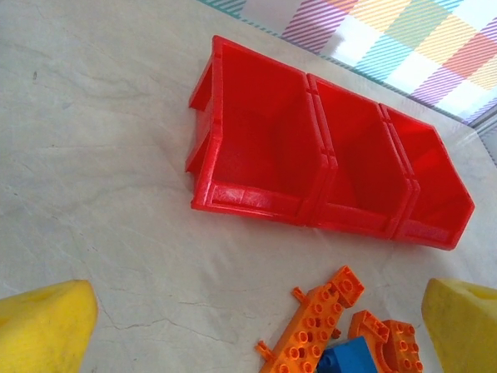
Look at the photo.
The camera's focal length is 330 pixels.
Which direction and how far sideways to align the fingertips with the small blue brick, in cm? right: 8 cm
Should the jaws be shifted right to match up with the orange lego @ 400,350? yes
How far must the jaws travel forward to reach the level of the orange lego @ 400,350, in cm? about 14 cm
how much further forward from the fingertips to the small blue brick
Report lengths in cm. about 11 cm
